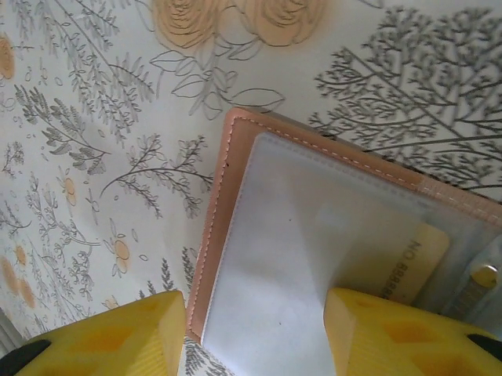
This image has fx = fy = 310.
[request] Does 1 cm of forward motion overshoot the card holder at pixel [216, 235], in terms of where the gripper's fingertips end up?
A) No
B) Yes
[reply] A
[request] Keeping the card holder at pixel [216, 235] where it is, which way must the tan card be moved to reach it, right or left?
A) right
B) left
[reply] B
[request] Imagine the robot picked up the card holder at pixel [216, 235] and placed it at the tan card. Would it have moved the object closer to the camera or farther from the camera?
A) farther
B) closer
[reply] B
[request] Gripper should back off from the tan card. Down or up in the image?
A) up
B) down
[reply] B
